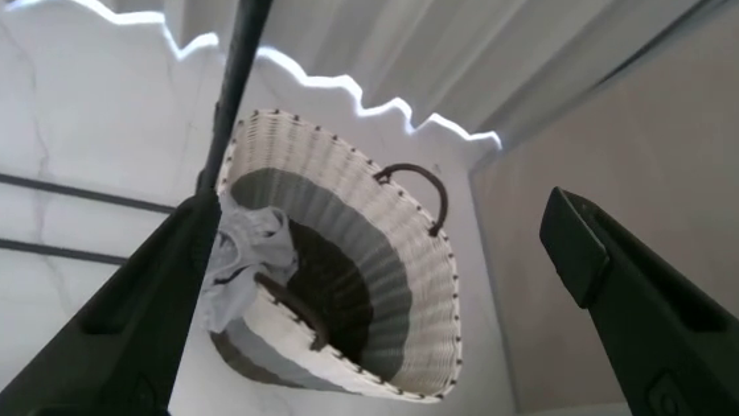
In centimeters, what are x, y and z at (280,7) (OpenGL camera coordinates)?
(-24.2, 54.7, -115.7)

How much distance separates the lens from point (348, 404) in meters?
1.00

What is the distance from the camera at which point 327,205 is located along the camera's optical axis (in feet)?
2.92

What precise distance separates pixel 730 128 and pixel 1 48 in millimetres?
1674

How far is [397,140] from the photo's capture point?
4.785 ft

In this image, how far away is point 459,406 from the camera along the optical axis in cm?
113.2

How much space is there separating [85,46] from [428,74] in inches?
38.54

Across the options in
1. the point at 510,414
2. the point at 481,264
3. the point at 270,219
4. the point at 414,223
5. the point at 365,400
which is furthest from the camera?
the point at 481,264

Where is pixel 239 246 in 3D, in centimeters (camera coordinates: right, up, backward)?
(-14.5, -4.3, -47.2)

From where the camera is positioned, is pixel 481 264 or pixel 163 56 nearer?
pixel 163 56

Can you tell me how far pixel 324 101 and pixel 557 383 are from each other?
1059 millimetres

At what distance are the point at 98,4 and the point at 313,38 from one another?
59.1cm

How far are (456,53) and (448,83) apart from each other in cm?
11.4

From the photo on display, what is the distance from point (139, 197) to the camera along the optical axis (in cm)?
99.6

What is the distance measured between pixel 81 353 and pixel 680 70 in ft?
4.19

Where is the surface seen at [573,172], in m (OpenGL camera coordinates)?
(0.567, 0.099, -1.216)

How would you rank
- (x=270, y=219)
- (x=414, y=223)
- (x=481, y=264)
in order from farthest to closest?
(x=481, y=264) > (x=414, y=223) > (x=270, y=219)

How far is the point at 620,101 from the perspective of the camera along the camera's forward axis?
114.4 centimetres

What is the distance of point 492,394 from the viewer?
1193mm

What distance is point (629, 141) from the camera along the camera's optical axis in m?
1.10

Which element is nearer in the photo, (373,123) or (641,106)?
(641,106)

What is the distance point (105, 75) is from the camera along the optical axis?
109.0 centimetres

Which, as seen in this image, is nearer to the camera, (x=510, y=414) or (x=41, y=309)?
(x=41, y=309)
